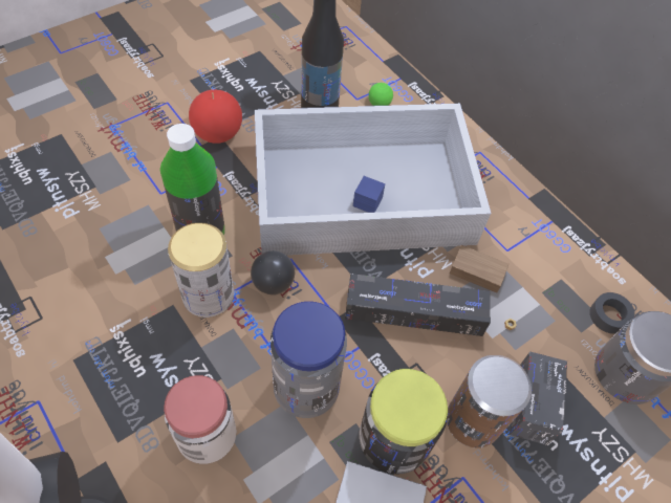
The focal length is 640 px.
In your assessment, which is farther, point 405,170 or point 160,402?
point 405,170

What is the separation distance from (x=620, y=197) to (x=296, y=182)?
2.027 ft

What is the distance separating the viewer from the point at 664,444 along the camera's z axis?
76.1cm

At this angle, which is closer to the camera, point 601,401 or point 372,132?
point 601,401

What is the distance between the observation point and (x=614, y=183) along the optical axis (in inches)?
45.80

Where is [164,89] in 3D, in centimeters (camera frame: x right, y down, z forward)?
(-27.5, -26.0, 103.2)

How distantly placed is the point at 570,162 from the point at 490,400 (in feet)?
2.373

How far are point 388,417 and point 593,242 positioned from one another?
0.453m

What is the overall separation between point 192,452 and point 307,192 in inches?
16.00

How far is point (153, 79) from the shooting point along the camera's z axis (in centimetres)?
104.3

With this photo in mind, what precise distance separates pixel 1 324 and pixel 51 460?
0.365m

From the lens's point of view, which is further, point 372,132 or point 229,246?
point 372,132

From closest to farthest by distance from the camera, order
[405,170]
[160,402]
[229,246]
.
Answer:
[160,402] < [229,246] < [405,170]

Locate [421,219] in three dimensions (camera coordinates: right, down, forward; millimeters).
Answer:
(112, -41, 835)

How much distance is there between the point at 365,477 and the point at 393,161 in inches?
18.74

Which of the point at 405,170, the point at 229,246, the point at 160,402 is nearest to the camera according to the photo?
the point at 160,402

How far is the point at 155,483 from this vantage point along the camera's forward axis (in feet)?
2.315

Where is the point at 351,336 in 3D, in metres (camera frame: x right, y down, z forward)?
(0.021, 0.108, 0.814)

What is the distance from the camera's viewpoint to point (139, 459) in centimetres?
71.9

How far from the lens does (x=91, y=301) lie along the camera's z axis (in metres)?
0.821

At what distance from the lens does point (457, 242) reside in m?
0.891

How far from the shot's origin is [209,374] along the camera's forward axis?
2.549 feet

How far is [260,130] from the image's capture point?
0.895 meters
